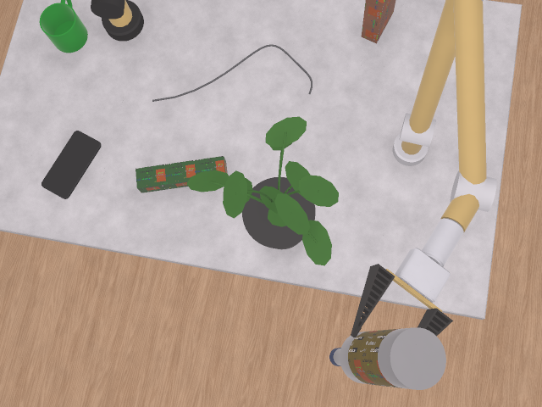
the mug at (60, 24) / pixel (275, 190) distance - 2.4ft
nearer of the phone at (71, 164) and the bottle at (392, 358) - the bottle
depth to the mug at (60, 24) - 5.2ft
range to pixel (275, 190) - 4.0ft
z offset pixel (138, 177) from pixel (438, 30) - 1.2ft
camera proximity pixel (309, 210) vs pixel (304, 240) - pixel (304, 240)
